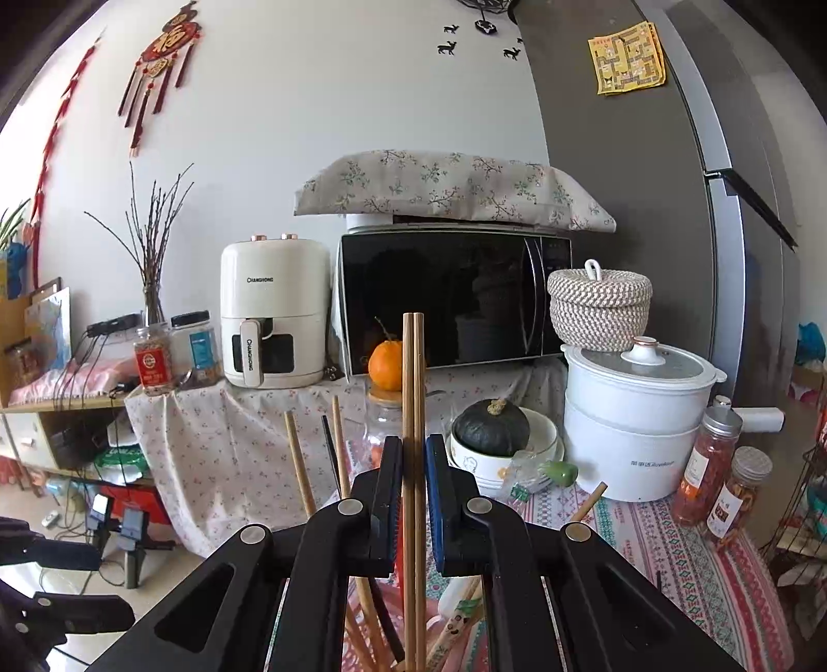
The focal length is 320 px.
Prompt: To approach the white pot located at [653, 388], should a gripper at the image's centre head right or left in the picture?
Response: Right.

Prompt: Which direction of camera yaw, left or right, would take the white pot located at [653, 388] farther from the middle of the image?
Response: Left.

